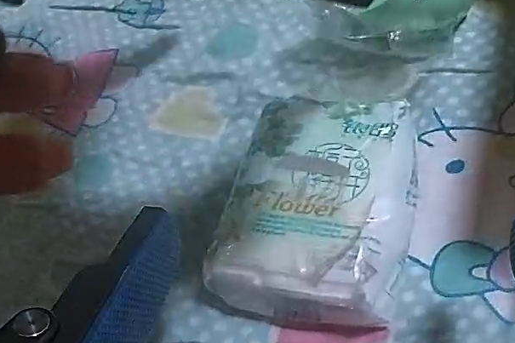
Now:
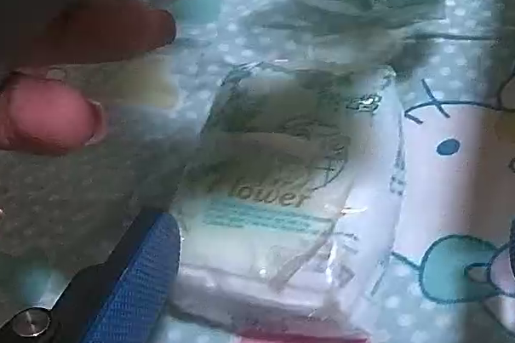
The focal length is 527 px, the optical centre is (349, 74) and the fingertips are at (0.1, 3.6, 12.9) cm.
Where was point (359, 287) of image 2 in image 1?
[381, 283]
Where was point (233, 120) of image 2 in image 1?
[274, 146]
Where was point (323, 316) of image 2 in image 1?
[351, 306]
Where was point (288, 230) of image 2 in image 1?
[322, 236]
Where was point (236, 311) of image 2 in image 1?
[278, 305]
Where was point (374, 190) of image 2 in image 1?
[392, 202]
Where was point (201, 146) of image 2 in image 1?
[246, 168]
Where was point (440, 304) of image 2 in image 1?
[448, 297]
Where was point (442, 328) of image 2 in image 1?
[449, 317]
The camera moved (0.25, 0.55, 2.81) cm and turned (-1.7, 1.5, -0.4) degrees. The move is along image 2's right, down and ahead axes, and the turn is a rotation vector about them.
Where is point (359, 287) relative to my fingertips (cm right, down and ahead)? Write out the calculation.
Match in image 1: (381, 283)
Lens distortion: too large to triangulate
Estimated depth ≈ 11.6 cm
Right of the camera ≈ 0.2 cm
Down from the camera ≈ 5.0 cm
Offset = (right, down, depth) − fingertips = (0.2, 5.0, 11.6) − (0.1, 3.6, 12.9) = (0.1, 1.4, -1.3) cm
Between the fingers? yes
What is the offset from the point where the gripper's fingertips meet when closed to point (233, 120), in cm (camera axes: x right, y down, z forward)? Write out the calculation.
Match in image 1: (274, 146)
Lens distortion: small
Corrected for the turn = (274, 146) rotated by (1.7, -1.5, 0.4) degrees = (260, 130)
Shift in x = 260 − 233 = 27 px
Pixels from centre = 260 − 349 = -89 px
Depth = (focal length × move right − pixels from centre × move ahead) / shift = (527 × 0.25 − (-89) × 2.81) / 27 = (131.75 − (-250.09)) / 27 = 381.84 / 27 = 14.1 cm
Right of the camera = (x − centre x) × depth / focal length = (233 − 349) × 14.1 / 527 = -3.1 cm
Down from the camera = (y − centre y) × depth / focal length = (120 − 74) × 14.1 / 527 = 1.2 cm
Offset = (right, down, depth) − fingertips = (-3.1, 1.2, 14.1) − (0.1, 3.6, 12.9) = (-3.2, -2.4, 1.2) cm
Between the fingers? no
